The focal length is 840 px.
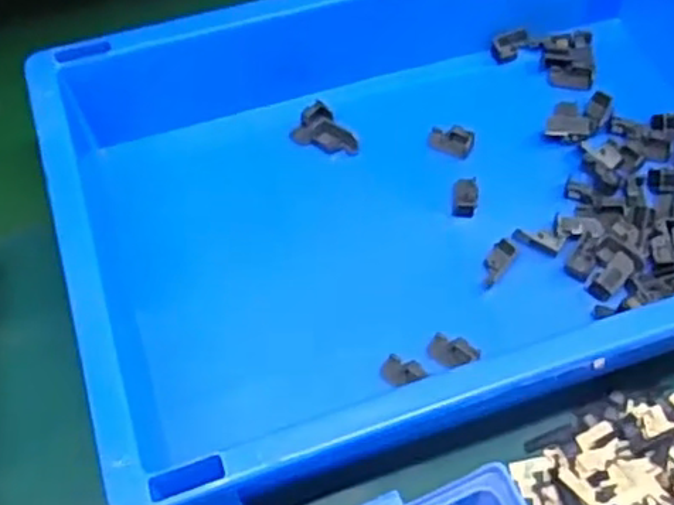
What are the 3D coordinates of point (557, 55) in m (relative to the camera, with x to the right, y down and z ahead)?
(0.112, -0.100, 0.420)

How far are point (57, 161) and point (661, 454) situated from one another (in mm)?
264

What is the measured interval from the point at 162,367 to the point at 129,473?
0.271 feet

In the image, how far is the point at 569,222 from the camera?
368 mm

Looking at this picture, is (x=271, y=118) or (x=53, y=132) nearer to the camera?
(x=53, y=132)

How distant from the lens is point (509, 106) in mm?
409

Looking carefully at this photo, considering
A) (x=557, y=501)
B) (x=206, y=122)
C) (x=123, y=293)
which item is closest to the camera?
(x=557, y=501)

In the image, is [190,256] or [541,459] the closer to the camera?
[541,459]

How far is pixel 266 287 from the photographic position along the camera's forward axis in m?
0.37

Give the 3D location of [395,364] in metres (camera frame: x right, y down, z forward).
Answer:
(0.024, 0.045, 0.338)

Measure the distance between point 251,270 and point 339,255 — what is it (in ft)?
0.13

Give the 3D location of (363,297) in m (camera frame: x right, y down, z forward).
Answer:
(0.012, 0.020, 0.369)

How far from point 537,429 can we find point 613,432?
0.03m

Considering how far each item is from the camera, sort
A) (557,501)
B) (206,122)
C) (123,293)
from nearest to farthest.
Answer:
(557,501) < (123,293) < (206,122)

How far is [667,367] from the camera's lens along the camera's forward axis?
14.00 inches

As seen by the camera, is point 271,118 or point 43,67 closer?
point 43,67

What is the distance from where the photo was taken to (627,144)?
393 mm

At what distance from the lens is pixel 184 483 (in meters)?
0.27

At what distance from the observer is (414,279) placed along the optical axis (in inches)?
14.53

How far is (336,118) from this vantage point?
0.41 meters

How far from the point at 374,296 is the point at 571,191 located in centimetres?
10.4

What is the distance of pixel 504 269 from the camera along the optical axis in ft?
1.18

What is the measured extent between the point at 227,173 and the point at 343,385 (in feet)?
0.38
